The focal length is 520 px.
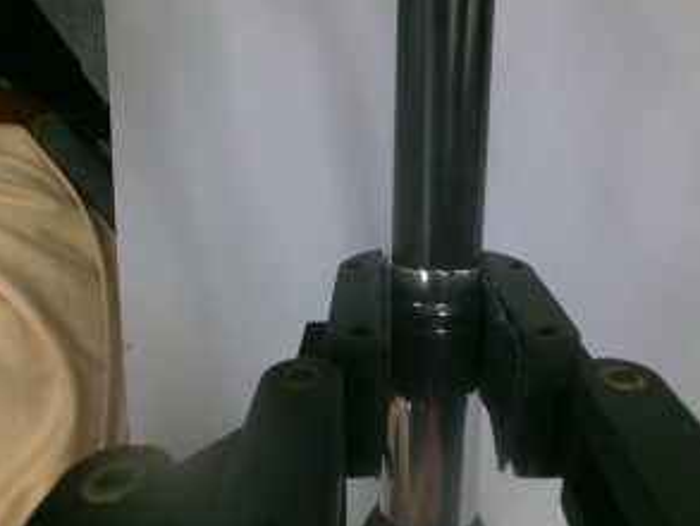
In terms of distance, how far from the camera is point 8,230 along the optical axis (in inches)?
11.04

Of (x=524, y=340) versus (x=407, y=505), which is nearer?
(x=524, y=340)

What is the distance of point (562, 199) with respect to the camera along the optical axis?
0.192 metres

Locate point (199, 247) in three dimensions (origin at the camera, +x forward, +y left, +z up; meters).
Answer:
(0.220, 0.062, 0.006)

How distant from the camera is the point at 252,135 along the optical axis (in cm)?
22.8

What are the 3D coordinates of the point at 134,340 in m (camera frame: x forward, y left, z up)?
(0.215, 0.086, -0.031)

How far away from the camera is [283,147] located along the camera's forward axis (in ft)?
0.733

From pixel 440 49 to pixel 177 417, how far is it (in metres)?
0.177

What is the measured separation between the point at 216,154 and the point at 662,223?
0.182 metres

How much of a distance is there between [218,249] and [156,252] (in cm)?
2.8

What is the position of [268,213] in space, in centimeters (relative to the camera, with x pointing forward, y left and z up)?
(21.7, 3.3, 2.0)

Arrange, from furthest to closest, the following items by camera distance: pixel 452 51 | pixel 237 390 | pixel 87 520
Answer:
1. pixel 237 390
2. pixel 452 51
3. pixel 87 520

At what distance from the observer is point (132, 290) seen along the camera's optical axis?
0.725 feet

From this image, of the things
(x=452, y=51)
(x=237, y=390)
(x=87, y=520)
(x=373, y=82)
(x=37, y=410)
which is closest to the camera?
(x=87, y=520)

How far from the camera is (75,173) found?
32.5 centimetres

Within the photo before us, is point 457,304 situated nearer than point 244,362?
Yes

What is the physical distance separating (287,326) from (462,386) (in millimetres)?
128

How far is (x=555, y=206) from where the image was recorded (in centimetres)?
19.2

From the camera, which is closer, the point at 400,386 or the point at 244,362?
the point at 400,386

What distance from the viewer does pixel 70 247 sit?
11.69 inches

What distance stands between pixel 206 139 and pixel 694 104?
0.200 meters

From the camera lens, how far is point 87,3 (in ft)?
3.689

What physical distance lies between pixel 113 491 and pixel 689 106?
22.3 centimetres
